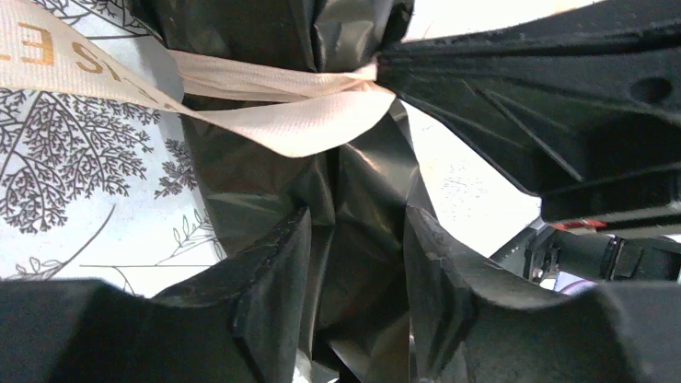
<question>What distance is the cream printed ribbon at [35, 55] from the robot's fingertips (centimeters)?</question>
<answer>Close to 11.2 cm.</answer>
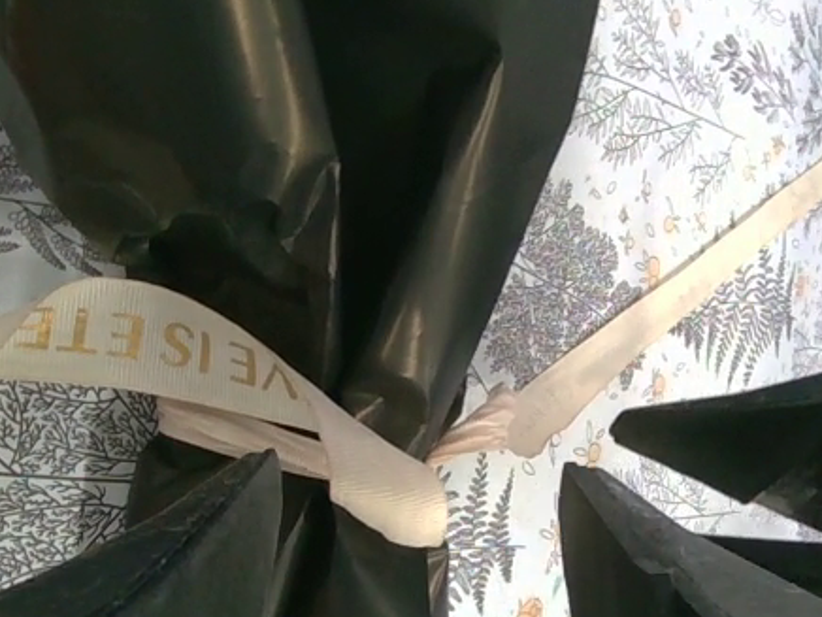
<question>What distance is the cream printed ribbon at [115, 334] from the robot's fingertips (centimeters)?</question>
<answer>Close to 6.8 cm.</answer>
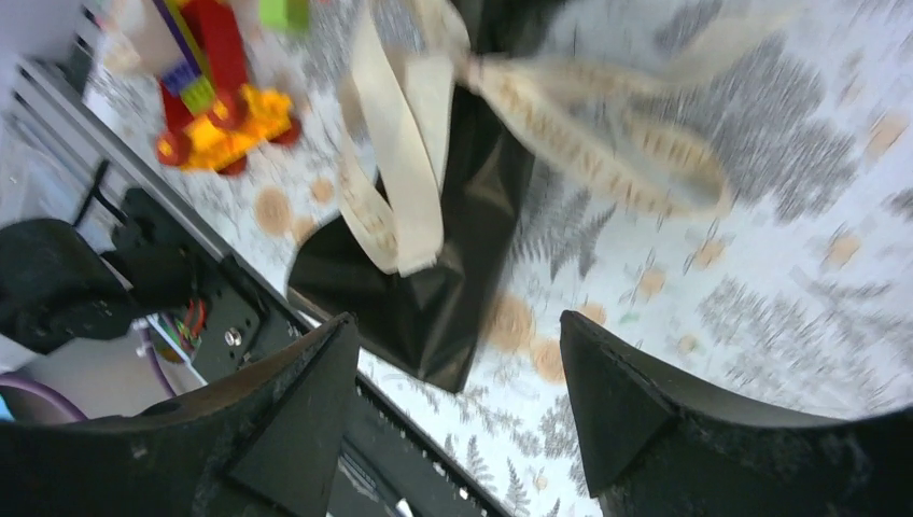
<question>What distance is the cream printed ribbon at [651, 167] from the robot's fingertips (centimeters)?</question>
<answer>Close to 17.9 cm.</answer>
